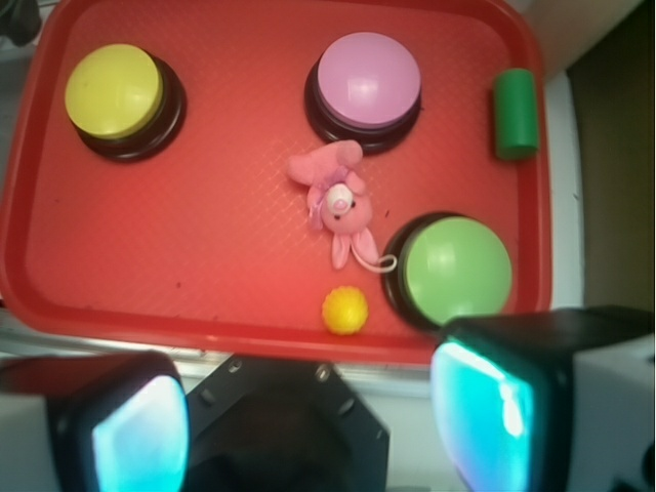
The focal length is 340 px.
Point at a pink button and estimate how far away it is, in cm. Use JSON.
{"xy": [366, 84], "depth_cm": 25.4}
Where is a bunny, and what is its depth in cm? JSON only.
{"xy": [337, 200], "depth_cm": 25.2}
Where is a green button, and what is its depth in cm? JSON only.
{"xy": [455, 268], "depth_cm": 23.3}
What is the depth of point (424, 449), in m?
0.26
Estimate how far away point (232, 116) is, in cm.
28.7
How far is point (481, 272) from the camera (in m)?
0.23
